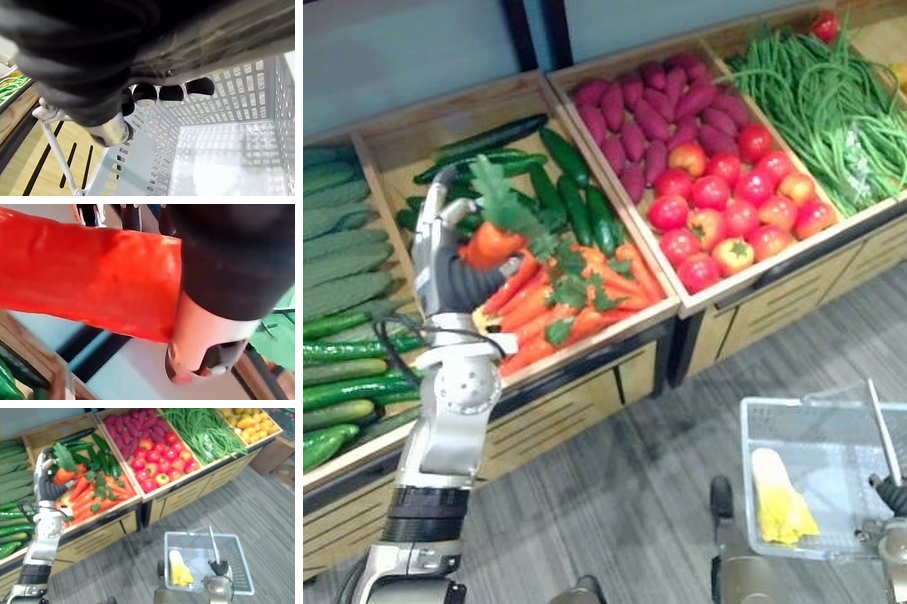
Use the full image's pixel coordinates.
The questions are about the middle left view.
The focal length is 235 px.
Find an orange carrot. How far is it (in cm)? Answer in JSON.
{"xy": [40, 266], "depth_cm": 11.5}
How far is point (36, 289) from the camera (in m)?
0.116
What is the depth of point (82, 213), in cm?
14.9
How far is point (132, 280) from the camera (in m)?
0.114
